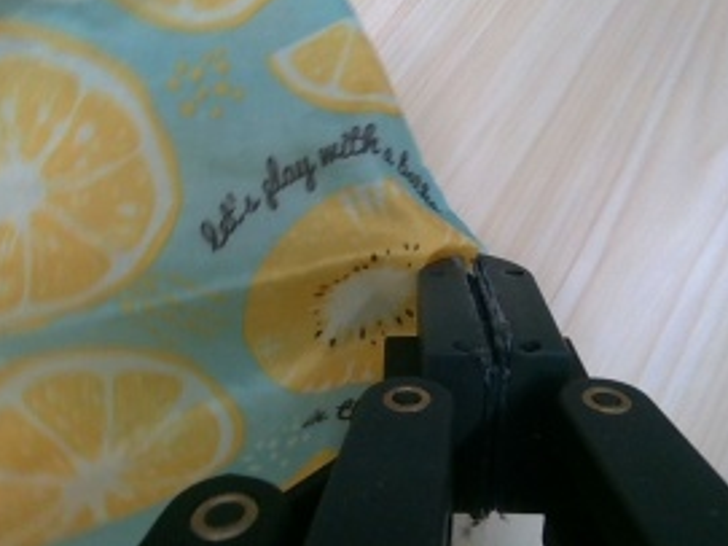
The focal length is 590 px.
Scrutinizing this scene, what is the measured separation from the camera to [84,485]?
0.318ft

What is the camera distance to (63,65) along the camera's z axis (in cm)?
11.7

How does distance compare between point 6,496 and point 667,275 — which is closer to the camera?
point 6,496

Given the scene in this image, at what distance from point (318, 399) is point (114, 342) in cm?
3.5

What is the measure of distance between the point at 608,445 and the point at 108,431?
78 millimetres

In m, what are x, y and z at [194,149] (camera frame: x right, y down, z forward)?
(-0.032, -0.023, 0.114)

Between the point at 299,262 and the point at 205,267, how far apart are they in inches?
0.64

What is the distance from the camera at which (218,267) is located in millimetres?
105

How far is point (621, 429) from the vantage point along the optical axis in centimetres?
6.2

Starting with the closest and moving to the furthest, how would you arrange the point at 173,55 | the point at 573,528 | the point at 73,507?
the point at 573,528
the point at 73,507
the point at 173,55

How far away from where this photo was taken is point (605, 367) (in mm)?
124

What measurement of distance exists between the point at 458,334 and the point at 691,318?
0.076 meters

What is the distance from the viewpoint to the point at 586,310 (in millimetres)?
127

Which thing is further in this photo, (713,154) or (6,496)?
(713,154)

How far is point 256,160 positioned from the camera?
0.372 ft

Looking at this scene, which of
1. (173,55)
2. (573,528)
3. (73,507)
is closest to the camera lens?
(573,528)

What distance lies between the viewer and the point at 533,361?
0.076 meters

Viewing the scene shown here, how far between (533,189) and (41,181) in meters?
0.100

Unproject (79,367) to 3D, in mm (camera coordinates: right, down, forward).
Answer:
(-47, 16, 101)

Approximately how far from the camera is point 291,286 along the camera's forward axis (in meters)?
0.104

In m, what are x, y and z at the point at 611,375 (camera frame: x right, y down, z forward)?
(0.054, 0.022, 0.124)

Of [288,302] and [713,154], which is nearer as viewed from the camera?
[288,302]
